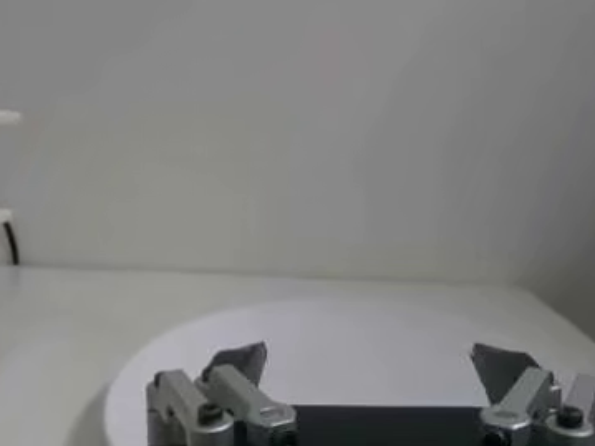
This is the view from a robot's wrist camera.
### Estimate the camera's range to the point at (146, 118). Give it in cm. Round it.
About 63 centimetres.

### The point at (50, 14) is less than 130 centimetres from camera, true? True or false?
true

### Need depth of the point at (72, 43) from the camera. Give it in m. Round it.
About 0.62 metres.

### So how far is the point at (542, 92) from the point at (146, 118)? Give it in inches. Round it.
That's roughly 18 inches.

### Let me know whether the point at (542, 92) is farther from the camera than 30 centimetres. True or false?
true

